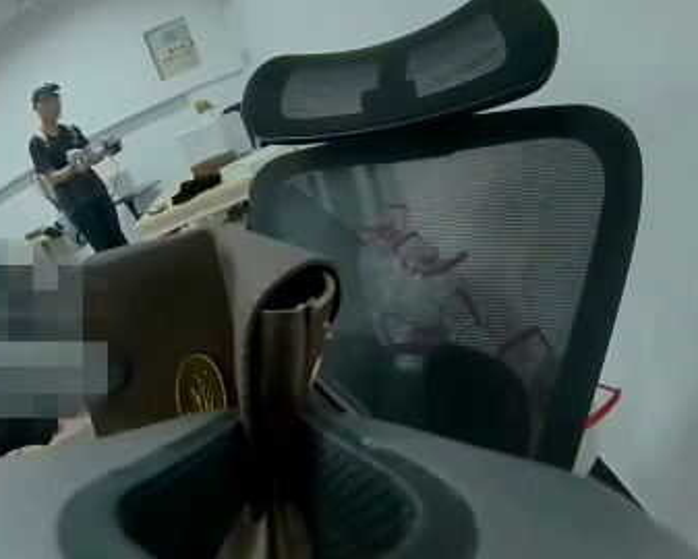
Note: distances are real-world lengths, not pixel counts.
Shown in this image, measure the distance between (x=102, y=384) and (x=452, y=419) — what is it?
36.1cm

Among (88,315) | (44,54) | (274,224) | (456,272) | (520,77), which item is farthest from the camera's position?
(44,54)

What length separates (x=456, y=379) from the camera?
14.34 inches

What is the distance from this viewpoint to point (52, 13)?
62.33 inches

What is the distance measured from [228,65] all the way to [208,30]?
426 mm

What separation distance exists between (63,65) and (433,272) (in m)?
3.890

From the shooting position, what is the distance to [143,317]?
126 millimetres

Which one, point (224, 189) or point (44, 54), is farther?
point (44, 54)

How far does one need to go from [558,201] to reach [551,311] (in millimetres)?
118

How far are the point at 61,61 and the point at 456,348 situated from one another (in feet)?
13.076

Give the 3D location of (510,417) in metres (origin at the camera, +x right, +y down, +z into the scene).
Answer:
(0.186, 0.153, 0.337)

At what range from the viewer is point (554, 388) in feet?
1.048

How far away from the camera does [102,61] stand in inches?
81.02

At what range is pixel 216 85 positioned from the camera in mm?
2654

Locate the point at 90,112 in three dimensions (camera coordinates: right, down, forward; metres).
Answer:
(-2.557, -1.732, 2.230)

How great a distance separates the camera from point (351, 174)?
432mm

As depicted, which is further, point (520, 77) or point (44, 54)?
point (44, 54)

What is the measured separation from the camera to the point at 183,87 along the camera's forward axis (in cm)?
252.9

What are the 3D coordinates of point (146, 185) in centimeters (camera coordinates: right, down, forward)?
(-209.0, -99.8, 272.8)

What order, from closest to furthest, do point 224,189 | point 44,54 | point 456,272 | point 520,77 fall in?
point 520,77
point 456,272
point 224,189
point 44,54

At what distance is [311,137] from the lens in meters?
0.353

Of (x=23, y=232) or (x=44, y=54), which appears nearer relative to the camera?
(x=44, y=54)

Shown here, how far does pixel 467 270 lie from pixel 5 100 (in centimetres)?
430.7
